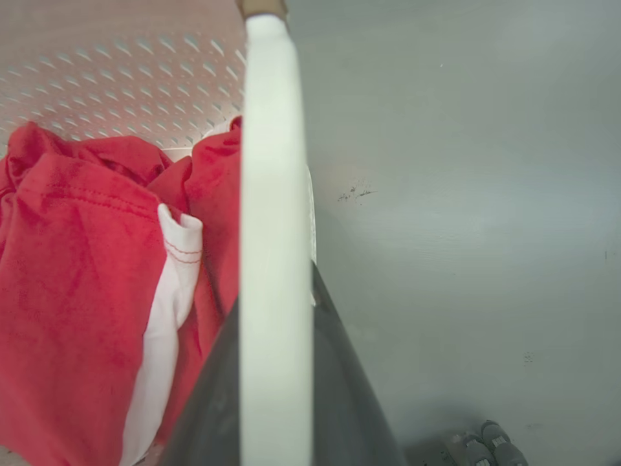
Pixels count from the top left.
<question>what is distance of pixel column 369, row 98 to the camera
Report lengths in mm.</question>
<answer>311</answer>
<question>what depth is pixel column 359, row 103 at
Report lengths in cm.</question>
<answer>31.1</answer>
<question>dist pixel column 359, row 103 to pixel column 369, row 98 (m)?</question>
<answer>0.011</answer>
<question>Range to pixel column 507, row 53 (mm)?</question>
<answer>303</answer>
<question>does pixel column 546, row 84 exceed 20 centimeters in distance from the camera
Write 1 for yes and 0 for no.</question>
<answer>1</answer>
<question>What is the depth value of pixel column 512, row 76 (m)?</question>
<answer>0.302</answer>
